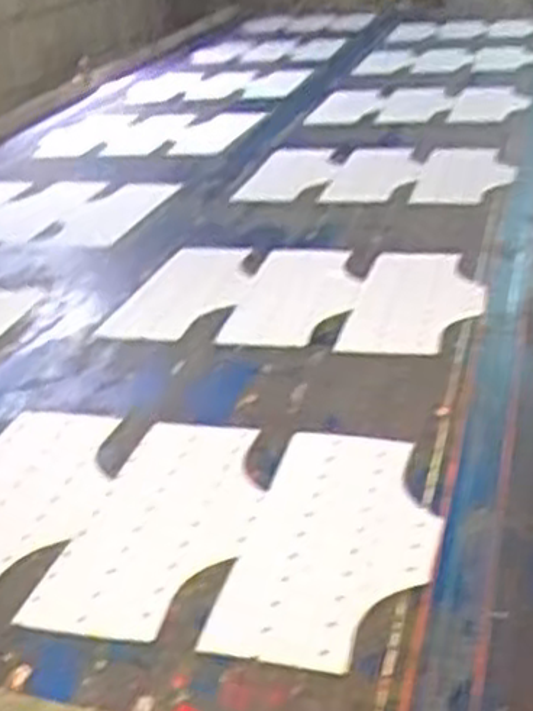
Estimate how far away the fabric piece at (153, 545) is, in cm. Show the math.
Opposite edges: (240, 429), (89, 636)
Real size ~ 22.8 cm
Size in pixels = sqrt((240 - 89)**2 + (636 - 429)**2) = 256 px
Focal length ~ 990 px
Depth = focal length * real size / size in pixels = 990 * 22.8 / 256 = 88.2 cm
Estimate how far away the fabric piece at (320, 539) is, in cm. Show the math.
Opposite edges: (392, 440), (287, 666)
Real size ~ 21.1 cm
Size in pixels = sqrt((392 - 287)**2 + (666 - 440)**2) = 249 px
Depth = focal length * real size / size in pixels = 990 * 21.1 / 249 = 83.9 cm
